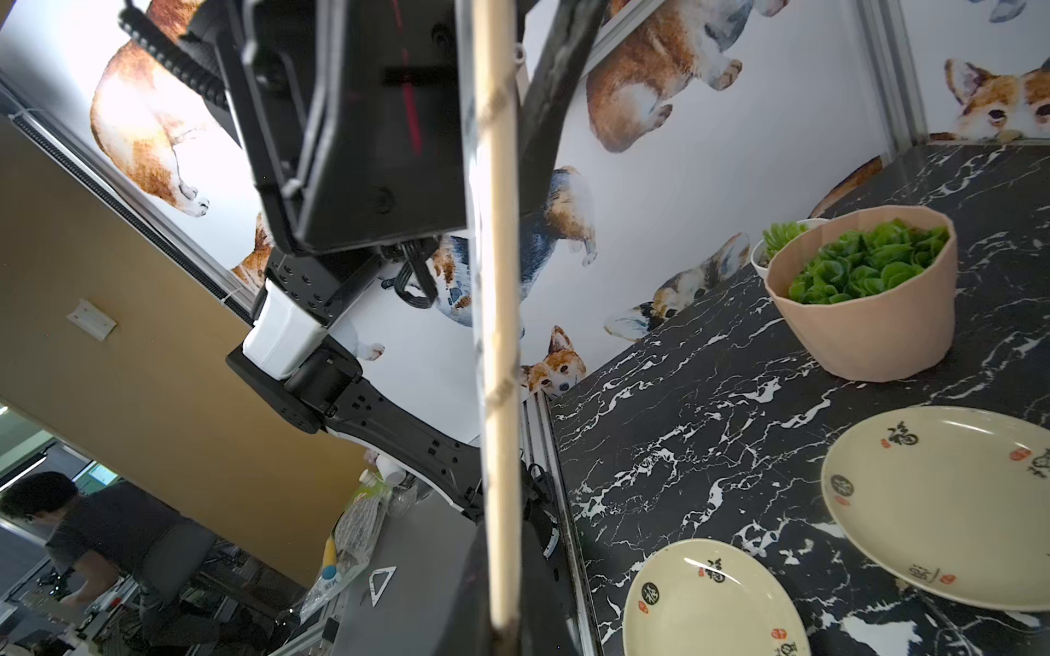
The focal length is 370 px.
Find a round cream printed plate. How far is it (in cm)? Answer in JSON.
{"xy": [935, 479], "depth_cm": 29.4}
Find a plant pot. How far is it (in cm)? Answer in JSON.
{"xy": [880, 338], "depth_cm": 32.9}
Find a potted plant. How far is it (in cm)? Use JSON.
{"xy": [778, 233], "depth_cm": 44.1}
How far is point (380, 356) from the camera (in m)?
0.731
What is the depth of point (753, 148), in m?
0.594
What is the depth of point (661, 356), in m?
0.609
